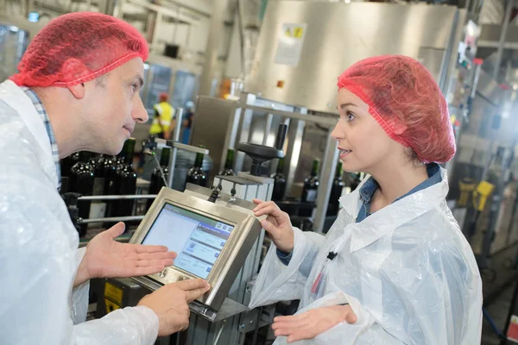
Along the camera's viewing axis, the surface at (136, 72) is 129.9 centimeters out.
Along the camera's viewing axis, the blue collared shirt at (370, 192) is 149.6 centimeters out.
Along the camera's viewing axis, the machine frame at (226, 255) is 136.2 centimeters out.
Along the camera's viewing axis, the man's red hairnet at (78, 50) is 123.3 centimeters out.
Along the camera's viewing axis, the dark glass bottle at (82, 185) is 182.5 centimeters out.
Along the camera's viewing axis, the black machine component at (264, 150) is 166.3 centimeters out.
